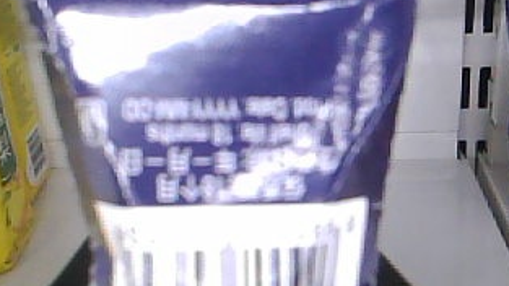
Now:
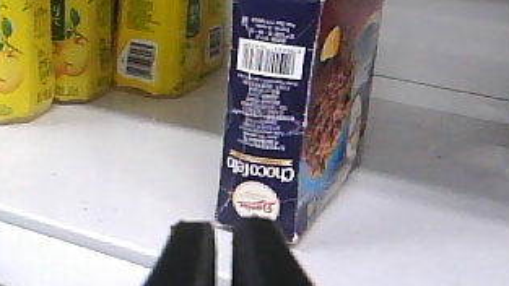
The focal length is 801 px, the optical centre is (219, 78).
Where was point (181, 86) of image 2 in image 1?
[13, 255]
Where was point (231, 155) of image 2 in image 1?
out of view
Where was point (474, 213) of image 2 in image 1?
out of view
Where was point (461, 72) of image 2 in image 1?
hidden
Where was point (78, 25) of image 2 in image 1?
out of view
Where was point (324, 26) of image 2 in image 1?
out of view
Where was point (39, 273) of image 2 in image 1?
out of view
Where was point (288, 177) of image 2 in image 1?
out of view
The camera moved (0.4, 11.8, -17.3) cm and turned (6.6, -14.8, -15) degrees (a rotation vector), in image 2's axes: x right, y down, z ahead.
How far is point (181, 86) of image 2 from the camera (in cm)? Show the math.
In image 1: (13, 255)
Lens distortion: small
Without the rotation = (13, 255) rotated by (-6.6, 14.8, 15) degrees = (169, 312)
Shift in y = 312 − 86 = 226 px
Pixels from centre = 312 − 78 = 234 px
Depth = (focal length × move down − pixels from centre × move ahead) / shift = (801 × 11.8 − 234 × (-17.3)) / 226 = (9451.8 − (-4048.2)) / 226 = 13500 / 226 = 59.7 cm
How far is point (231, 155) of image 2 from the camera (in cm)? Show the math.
In image 1: out of view, so can't triangulate
Depth ≈ 37.7 cm
